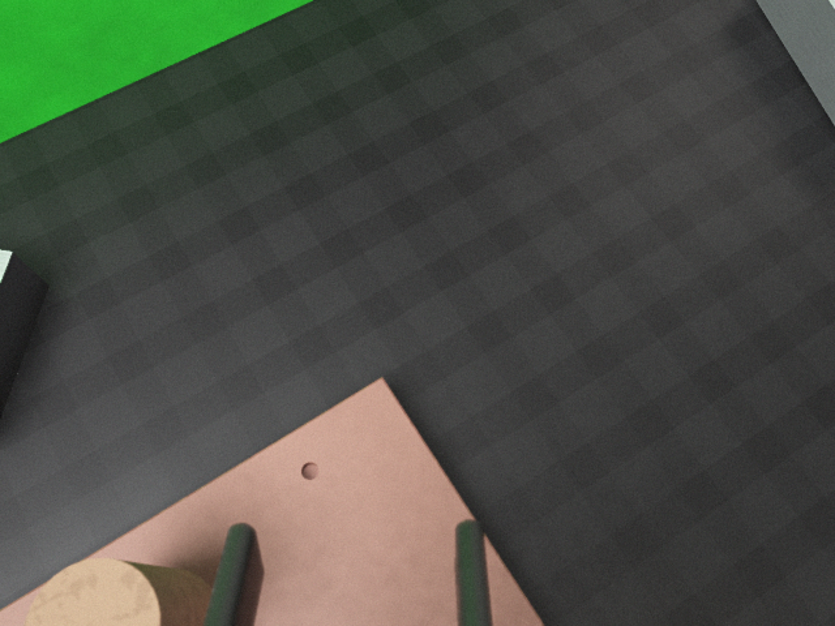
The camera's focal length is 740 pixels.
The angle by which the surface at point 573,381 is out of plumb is 90 degrees.
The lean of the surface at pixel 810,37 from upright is 0 degrees.
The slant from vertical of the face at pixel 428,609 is 90 degrees.
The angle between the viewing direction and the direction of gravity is 21 degrees.
